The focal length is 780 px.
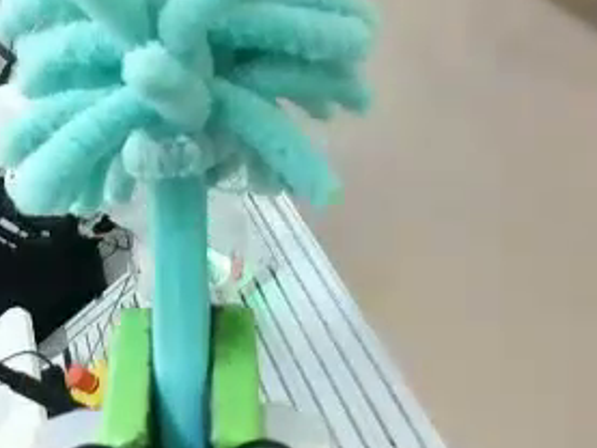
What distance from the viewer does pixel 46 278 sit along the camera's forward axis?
97.86 inches

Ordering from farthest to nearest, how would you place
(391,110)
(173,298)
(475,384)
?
(391,110)
(475,384)
(173,298)

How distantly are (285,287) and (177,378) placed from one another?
33.00 inches

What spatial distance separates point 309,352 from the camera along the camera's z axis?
0.88 meters

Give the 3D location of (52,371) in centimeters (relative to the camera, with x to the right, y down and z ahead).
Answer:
(-38.5, 24.1, 118.7)

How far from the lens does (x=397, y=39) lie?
3.405ft

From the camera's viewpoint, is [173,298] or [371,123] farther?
[371,123]

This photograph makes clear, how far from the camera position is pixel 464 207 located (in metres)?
0.83

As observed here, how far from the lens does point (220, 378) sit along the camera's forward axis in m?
0.13

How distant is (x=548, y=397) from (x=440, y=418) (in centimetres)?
10.7

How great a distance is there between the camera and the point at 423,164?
0.90m

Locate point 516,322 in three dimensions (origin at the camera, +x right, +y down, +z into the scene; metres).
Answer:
(0.210, 0.094, 0.727)

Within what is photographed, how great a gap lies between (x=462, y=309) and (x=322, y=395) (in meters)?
0.18

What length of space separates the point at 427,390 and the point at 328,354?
0.14 meters

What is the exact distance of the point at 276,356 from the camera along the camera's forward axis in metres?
0.92

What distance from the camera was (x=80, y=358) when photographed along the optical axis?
128.0 centimetres

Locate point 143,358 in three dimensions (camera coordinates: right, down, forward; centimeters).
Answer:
(-2.6, 2.3, 13.1)

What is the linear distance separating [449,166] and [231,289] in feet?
1.36

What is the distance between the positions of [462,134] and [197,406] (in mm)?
797

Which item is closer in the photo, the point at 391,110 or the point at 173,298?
the point at 173,298

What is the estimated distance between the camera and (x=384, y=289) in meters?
0.84

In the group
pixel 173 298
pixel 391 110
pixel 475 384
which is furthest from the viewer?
pixel 391 110
